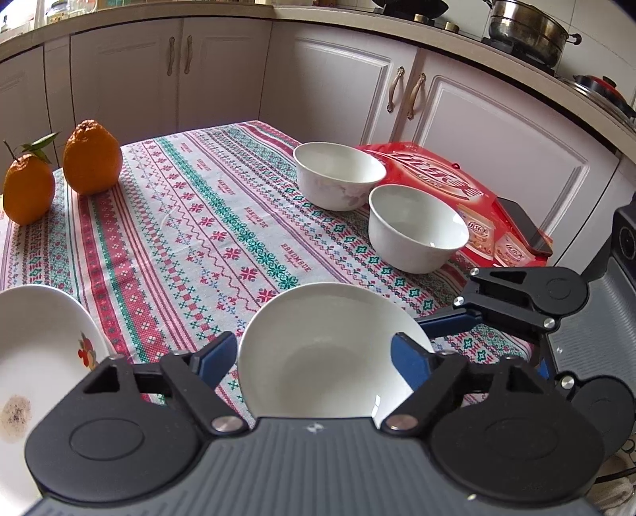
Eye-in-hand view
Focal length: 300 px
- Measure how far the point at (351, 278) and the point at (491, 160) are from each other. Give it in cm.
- Approx. 60.5 centimeters.
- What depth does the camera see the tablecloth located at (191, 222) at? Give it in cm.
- Approx. 28.5 centimeters.
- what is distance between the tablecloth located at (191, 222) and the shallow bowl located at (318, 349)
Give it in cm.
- Approx. 19.4 centimeters.
